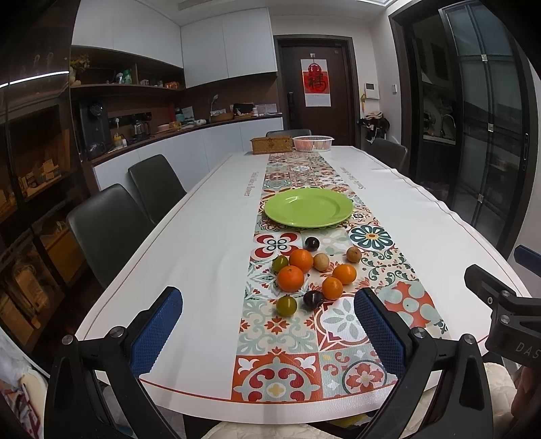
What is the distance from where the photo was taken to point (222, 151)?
2.164 meters

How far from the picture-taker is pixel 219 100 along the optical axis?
208.3 cm

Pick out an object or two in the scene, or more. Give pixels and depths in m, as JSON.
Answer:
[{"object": "long white table", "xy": [203, 243], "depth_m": 0.441}, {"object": "white basket", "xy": [312, 142], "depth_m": 1.144}, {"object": "wicker box", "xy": [272, 144], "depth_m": 1.219}, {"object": "bare green plate", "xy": [308, 206], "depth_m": 0.528}]

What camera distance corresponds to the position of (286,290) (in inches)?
11.50

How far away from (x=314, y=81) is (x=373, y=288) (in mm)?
2678

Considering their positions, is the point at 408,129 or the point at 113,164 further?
the point at 408,129

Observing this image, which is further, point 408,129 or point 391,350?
point 408,129

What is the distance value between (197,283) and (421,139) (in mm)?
2354

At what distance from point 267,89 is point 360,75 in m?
1.171

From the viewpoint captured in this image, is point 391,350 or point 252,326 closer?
point 391,350

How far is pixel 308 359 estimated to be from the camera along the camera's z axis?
0.204 meters

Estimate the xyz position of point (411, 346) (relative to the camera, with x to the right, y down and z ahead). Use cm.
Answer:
(5.4, 4.4, 5.6)

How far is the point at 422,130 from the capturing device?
1.524 meters

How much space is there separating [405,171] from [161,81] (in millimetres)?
2861

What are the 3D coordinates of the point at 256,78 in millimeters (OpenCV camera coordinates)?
(-131, -1703, 1890)

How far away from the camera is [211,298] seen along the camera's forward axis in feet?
0.994

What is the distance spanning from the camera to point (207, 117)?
7.173 ft

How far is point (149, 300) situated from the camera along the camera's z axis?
0.302 m
